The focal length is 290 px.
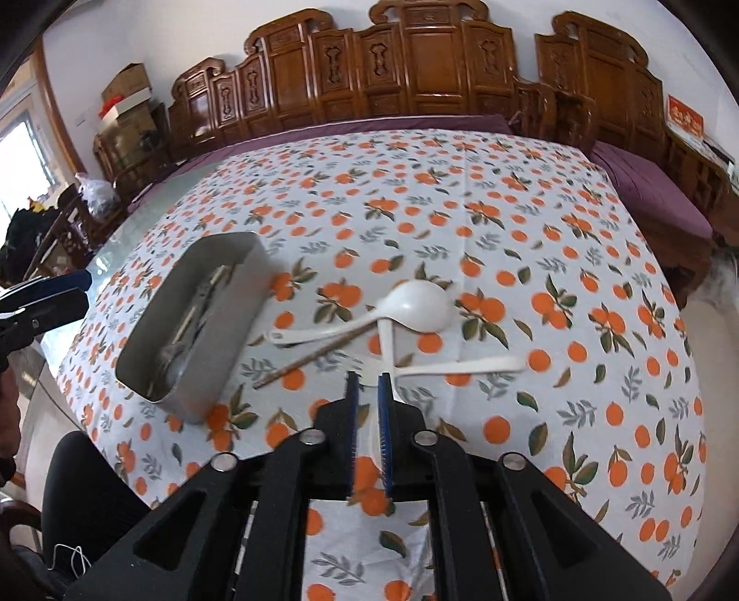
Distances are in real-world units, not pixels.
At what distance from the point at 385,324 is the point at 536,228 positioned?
0.23 meters

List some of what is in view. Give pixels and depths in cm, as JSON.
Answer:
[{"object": "brown chopstick", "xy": [314, 356], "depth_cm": 24.4}, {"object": "grey metal tray", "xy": [231, 296], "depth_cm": 24.4}, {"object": "white plastic fork", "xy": [462, 365], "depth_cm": 21.3}]

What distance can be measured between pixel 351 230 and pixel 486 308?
0.19 m

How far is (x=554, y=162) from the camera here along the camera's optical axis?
0.41m

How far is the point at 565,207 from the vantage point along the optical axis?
320mm

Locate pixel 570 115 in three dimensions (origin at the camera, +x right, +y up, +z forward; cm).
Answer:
(61.3, 59.3, 53.7)

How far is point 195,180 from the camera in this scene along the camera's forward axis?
26.98 inches

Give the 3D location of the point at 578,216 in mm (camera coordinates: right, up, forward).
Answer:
(296, 134, 304)

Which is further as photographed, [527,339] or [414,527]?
[527,339]

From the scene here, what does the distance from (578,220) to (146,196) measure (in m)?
1.85

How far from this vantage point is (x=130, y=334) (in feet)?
0.75

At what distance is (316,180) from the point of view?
46.2 centimetres

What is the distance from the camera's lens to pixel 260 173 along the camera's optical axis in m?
0.56

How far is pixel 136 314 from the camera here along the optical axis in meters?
0.34

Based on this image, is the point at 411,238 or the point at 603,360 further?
the point at 411,238

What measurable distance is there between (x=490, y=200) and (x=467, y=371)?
0.26 m

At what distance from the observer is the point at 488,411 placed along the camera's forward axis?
0.19m

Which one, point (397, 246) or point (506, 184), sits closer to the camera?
point (397, 246)
